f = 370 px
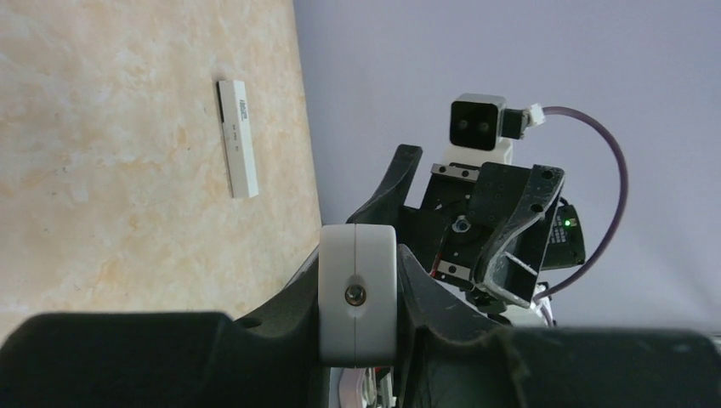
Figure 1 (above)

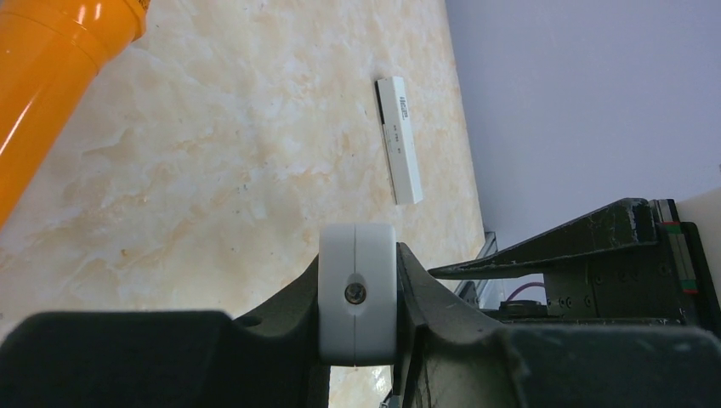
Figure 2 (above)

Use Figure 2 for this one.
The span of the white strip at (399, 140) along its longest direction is 151 millimeters.
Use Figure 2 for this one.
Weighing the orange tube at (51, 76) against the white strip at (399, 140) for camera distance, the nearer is the orange tube.
